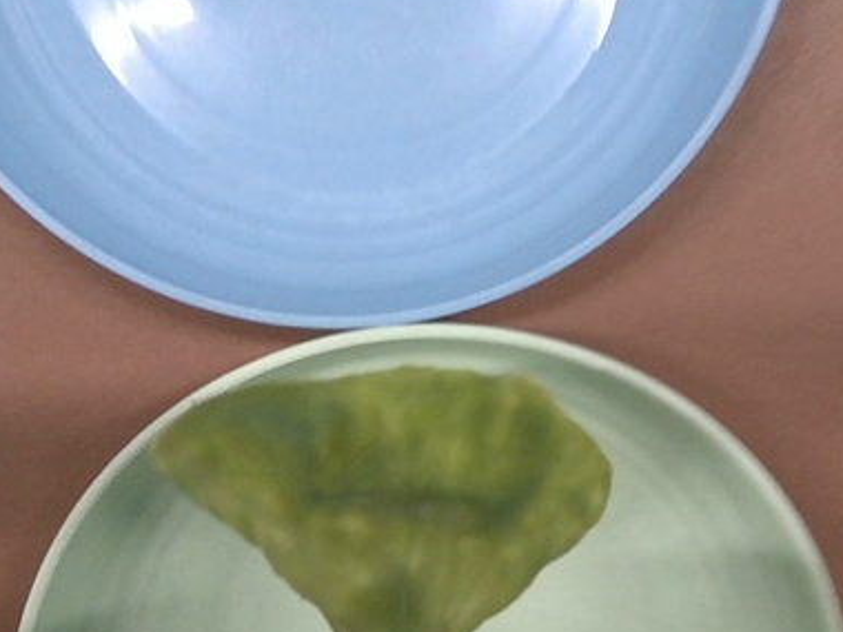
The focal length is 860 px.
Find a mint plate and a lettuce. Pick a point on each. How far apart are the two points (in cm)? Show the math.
Mint plate: at (704, 615), depth ≈ 21.5 cm
Lettuce: at (391, 504), depth ≈ 14.7 cm
Difference in the image plane ≈ 8.4 cm
Depth difference = 21.5 − 14.7 = 6.8 cm
Straight-line distance = √(difference in the image plane² + depth difference²) = √(8.4² + 6.8²) = 10.8 cm
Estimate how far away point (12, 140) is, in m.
0.182
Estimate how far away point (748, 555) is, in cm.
20.5
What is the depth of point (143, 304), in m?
0.210
